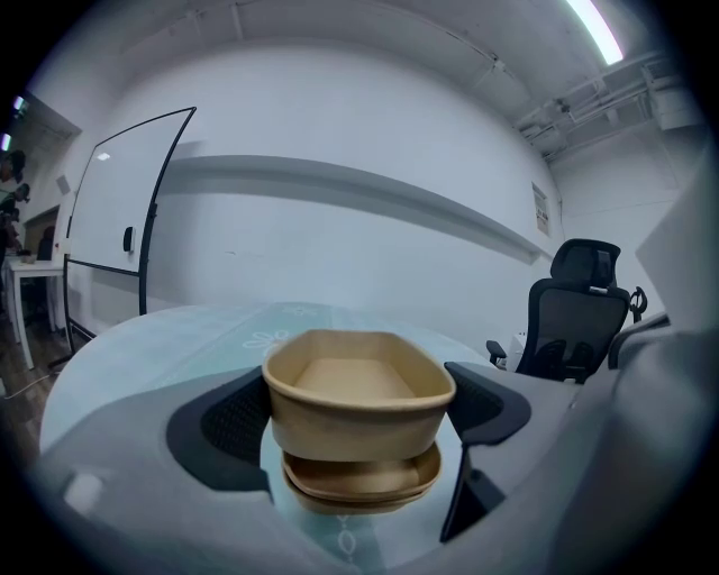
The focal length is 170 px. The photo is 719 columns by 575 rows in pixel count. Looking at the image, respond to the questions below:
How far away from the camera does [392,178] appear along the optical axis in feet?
2.76

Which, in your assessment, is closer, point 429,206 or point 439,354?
point 439,354

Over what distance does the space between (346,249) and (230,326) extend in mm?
704

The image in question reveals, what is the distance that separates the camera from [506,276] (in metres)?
1.32

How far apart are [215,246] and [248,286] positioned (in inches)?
12.47

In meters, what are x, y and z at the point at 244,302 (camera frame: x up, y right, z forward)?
(-0.108, -0.640, 0.845)

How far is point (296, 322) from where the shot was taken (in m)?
0.56

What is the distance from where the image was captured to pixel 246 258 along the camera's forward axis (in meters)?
0.84

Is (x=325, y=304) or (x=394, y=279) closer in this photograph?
(x=325, y=304)

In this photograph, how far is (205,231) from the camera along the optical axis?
76.5cm

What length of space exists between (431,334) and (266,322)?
1.951 ft

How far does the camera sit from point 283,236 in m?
0.88

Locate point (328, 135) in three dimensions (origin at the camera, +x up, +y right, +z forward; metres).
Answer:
(0.820, -0.165, 0.753)

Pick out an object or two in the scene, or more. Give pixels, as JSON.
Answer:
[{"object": "top container", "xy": [357, 416]}, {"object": "black office chair", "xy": [573, 315]}, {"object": "whiteboard", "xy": [118, 224]}]

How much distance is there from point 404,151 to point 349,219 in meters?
0.55

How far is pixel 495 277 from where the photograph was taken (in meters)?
1.28

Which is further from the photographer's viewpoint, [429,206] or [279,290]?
[429,206]

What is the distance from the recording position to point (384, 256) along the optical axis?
102.0 centimetres
